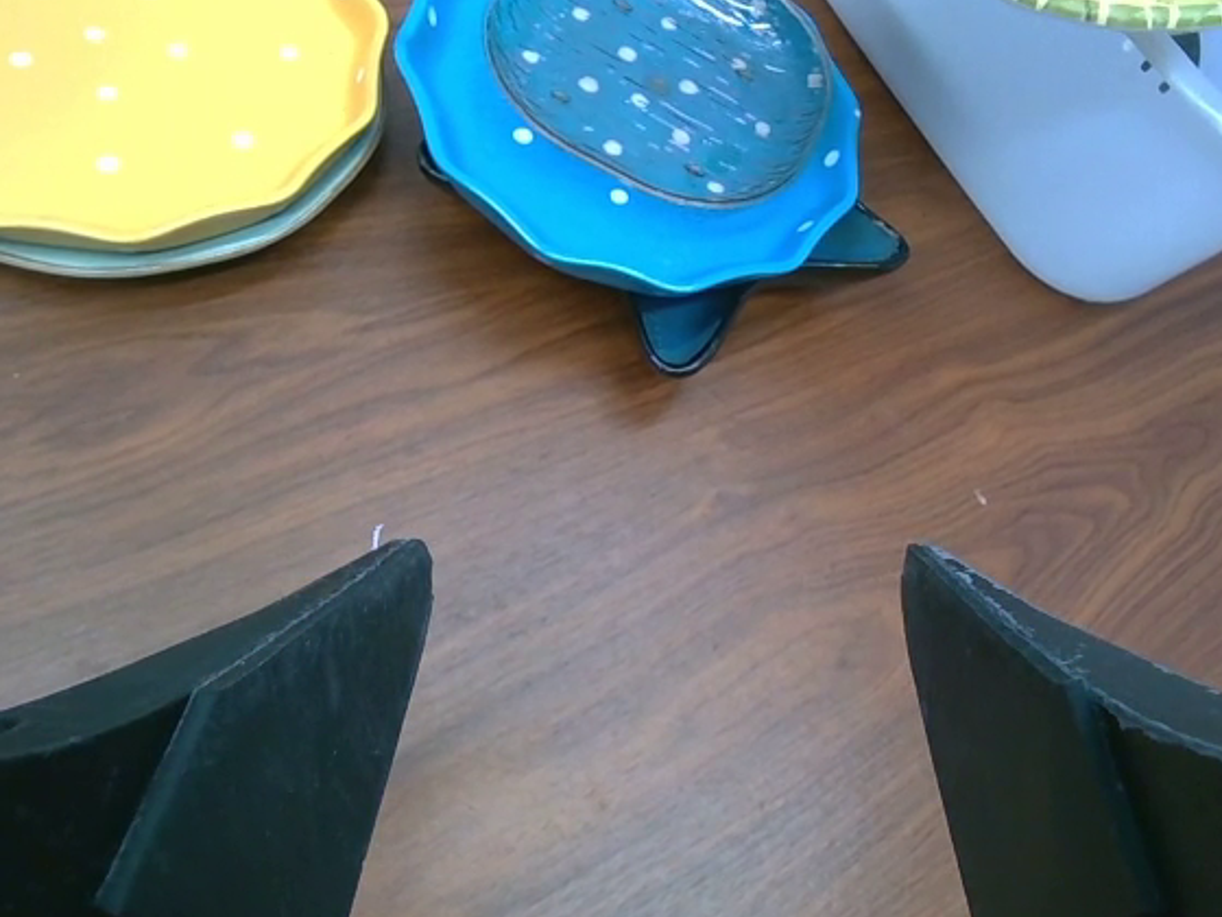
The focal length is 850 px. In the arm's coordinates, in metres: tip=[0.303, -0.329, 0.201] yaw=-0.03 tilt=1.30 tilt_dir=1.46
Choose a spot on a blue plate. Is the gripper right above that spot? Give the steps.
Blue plate: pixel (638, 108)
Spot straight below the gripper: (538, 705)
Error right in the image: about 0.014 m
Error up in the image: about 0.238 m
Image right, in the arm's axes = (cos(yaw), sin(yaw)) = (cos(-0.03), sin(-0.03)) = (1.000, -0.030)
Image up, in the arm's axes = (-sin(yaw), cos(yaw)) = (0.030, 1.000)
Move = error right * image right + error up * image up = 0.014 * (1.000, -0.030) + 0.238 * (0.030, 1.000) = (0.021, 0.238) m
New position = tip + move = (0.303, -0.329) + (0.021, 0.238) = (0.324, -0.091) m
Length of the move = sqrt(0.021^2 + 0.238^2) = 0.239 m
Lined up (within 0.02 m)? 0.239 >= 0.02, so no
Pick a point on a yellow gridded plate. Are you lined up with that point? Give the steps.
Yellow gridded plate: pixel (190, 38)
Spot straight below the gripper: (538, 705)
Error right in the image: about -0.164 m
Error up in the image: about 0.243 m
Image right, in the arm's axes = (cos(yaw), sin(yaw)) = (cos(-0.03), sin(-0.03)) = (1.000, -0.030)
Image up, in the arm's axes = (-sin(yaw), cos(yaw)) = (0.030, 1.000)
Move = error right * image right + error up * image up = -0.164 * (1.000, -0.030) + 0.243 * (0.030, 1.000) = (-0.157, 0.248) m
New position = tip + move = (0.303, -0.329) + (-0.157, 0.248) = (0.146, -0.081) m
Length of the move = sqrt((-0.157)^2 + 0.248^2) = 0.294 m
Lined up (within 0.02 m)? 0.294 >= 0.02, so no
